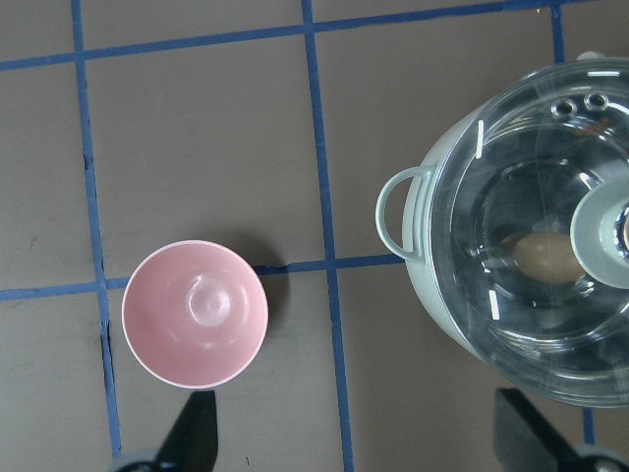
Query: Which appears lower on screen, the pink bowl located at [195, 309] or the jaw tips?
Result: the jaw tips
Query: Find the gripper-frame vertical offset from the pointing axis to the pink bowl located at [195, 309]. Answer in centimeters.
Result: 4.6 down
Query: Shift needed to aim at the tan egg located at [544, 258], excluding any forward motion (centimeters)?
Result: 17.4 right, 1.8 up
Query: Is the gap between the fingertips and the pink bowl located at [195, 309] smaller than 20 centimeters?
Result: nope
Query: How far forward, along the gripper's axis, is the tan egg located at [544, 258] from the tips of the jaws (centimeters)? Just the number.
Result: 21.4
